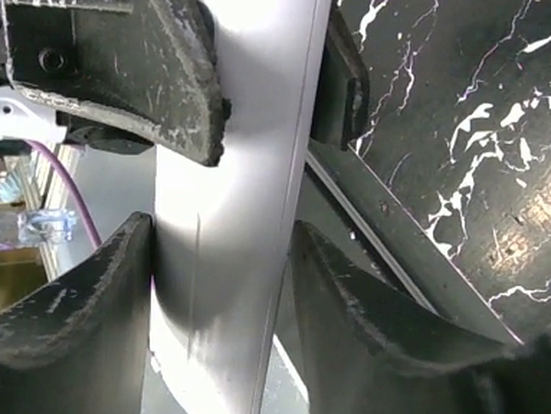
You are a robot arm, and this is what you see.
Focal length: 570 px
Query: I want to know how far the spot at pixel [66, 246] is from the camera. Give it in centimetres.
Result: 88.8 centimetres.
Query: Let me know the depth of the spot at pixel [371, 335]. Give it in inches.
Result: 3.0 inches.
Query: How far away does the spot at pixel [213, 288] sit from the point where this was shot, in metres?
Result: 0.121 metres.
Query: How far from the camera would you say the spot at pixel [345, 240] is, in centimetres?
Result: 40.4 centimetres.
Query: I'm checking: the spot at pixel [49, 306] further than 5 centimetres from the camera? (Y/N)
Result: Y.
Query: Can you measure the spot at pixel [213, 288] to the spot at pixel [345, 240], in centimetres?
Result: 28.9 centimetres.
